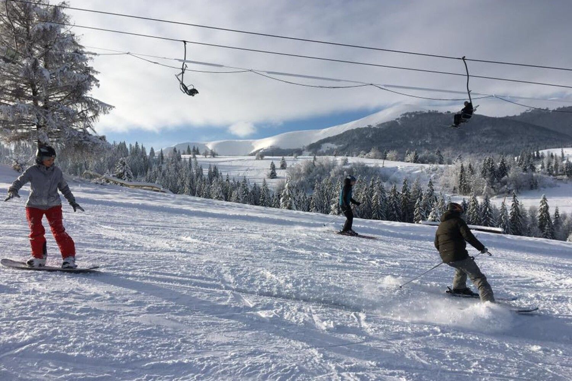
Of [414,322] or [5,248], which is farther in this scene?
[5,248]

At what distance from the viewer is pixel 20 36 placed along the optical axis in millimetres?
16797

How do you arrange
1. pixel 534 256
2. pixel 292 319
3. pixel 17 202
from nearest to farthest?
1. pixel 292 319
2. pixel 534 256
3. pixel 17 202

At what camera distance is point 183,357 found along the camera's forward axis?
2785 mm

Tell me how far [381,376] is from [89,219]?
29.8 ft

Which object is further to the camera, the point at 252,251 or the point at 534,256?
the point at 534,256

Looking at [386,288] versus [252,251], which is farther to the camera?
[252,251]

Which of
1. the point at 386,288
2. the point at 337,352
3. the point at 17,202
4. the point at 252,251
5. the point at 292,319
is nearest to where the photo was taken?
the point at 337,352

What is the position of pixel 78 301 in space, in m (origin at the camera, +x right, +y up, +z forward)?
(-2.39, -1.29, 3.60)

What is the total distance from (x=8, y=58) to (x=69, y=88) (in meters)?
2.82

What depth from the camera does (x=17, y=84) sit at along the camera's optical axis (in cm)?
1697

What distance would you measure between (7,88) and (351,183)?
19.1 m

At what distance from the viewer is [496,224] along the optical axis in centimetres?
6325

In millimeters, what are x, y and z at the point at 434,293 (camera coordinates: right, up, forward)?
(2430, -1688, 5113)

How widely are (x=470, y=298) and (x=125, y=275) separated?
528 cm

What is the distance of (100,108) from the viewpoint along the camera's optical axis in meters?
18.7

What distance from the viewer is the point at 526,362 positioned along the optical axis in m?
3.23

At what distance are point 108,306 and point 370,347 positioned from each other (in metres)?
2.95

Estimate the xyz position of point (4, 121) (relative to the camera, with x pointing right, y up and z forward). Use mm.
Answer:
(-14889, 3634, 16500)

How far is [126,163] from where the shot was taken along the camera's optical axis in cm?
5688

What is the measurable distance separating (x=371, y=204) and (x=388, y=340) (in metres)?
65.8

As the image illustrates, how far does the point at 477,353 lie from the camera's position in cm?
334

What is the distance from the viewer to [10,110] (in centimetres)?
1579
